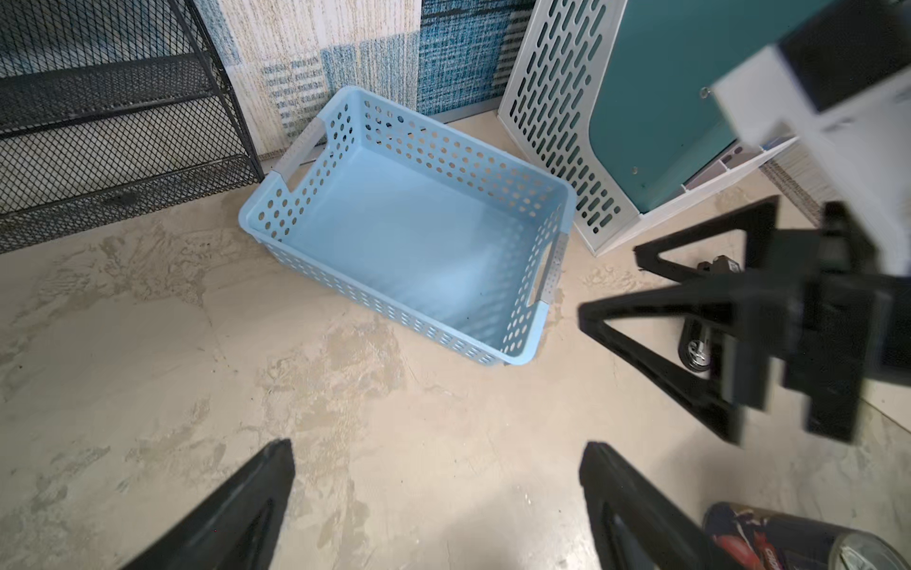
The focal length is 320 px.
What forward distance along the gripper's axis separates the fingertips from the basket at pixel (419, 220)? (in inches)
13.2 inches
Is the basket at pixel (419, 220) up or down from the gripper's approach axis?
down
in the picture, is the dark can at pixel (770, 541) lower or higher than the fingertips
lower
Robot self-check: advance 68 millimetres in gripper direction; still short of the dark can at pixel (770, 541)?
yes
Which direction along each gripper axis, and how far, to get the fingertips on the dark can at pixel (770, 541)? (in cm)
right 29.1 centimetres, down 23.4 centimetres and forward 9.0 centimetres
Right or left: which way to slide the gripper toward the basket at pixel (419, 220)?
left
